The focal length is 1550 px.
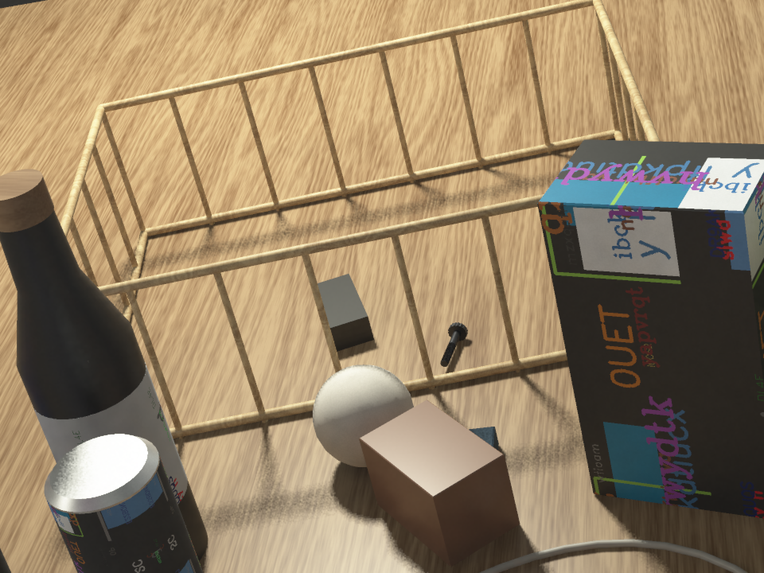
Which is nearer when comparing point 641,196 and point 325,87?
point 641,196

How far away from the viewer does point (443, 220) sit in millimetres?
860

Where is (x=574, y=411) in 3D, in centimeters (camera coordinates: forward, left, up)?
(87.0, -10.8, -7.0)

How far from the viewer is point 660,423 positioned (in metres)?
0.758

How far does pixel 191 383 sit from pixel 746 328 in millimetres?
402

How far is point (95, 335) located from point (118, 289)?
4.95 inches

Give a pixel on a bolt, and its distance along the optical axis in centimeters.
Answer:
[455,336], 94.7 centimeters

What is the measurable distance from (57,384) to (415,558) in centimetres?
20.1

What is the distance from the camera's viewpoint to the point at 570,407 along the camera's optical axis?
0.874 m

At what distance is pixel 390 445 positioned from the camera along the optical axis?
0.803 meters

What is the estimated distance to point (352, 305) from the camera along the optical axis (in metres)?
0.984

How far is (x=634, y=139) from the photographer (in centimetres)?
101.7

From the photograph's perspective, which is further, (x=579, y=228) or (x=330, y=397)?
(x=330, y=397)

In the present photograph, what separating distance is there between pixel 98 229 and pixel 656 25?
1.707ft

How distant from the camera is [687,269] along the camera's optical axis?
700 mm

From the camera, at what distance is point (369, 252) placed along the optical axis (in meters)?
1.074

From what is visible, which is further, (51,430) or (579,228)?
(51,430)

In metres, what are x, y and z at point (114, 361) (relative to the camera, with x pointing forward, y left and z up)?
(0.759, 0.131, -0.037)
